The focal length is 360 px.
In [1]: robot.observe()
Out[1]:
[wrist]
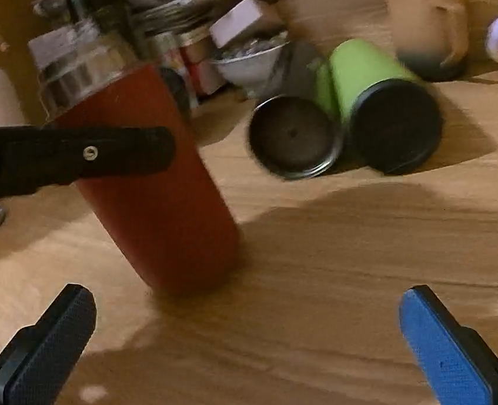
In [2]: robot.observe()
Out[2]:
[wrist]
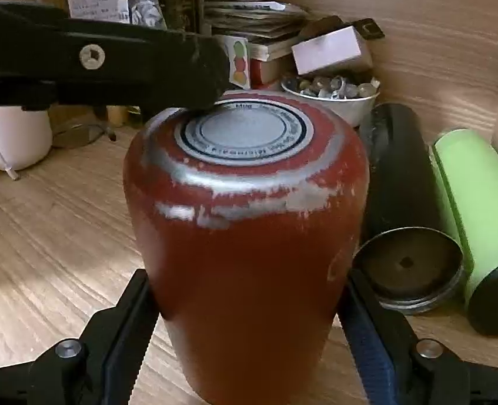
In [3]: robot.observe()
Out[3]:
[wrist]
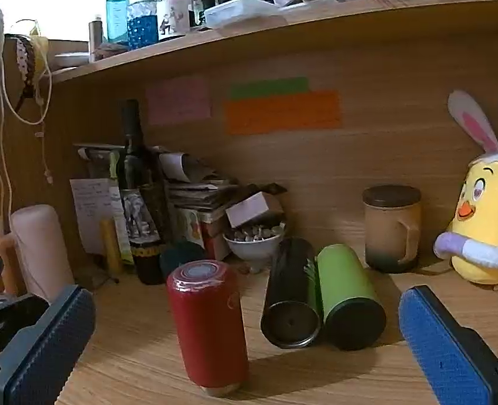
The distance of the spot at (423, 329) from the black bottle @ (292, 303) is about 11 inches.
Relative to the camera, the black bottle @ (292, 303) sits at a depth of 14 inches.
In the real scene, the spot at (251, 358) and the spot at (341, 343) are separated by 4 inches, point to point.
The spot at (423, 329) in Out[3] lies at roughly 4 inches from the camera.
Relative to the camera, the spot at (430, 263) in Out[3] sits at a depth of 20 inches.
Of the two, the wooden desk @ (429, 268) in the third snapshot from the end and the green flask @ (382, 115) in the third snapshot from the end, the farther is the green flask.
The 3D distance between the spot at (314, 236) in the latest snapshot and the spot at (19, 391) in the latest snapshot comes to 24 inches.
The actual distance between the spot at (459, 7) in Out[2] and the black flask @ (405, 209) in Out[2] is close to 11 inches.
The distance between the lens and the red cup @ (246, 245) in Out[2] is 3 inches.
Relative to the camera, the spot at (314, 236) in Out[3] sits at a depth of 25 inches.
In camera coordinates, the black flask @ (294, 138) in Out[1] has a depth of 10 inches.
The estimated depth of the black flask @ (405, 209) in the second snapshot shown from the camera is 7 inches.
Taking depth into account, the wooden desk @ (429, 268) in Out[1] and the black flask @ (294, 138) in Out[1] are 5 inches apart.
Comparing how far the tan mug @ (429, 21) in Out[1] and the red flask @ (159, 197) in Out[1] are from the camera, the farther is the tan mug.
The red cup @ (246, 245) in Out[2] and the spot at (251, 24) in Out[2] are 13 inches apart.
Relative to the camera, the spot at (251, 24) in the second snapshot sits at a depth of 13 inches.
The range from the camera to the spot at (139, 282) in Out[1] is 8 inches.
